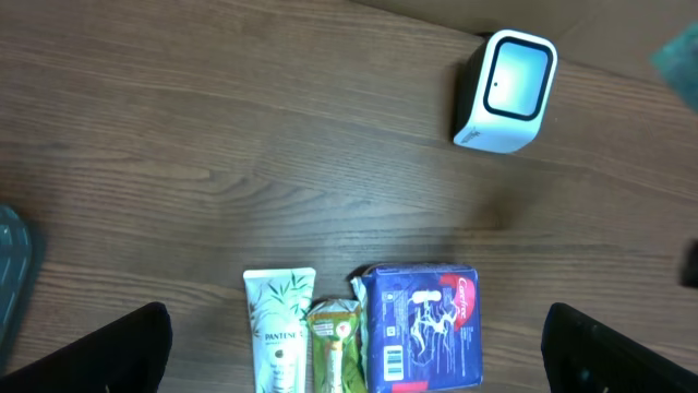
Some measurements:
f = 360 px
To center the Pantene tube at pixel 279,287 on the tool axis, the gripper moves 0.076 m left and 0.180 m down.
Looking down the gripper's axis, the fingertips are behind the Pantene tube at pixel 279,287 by 0.227 m.
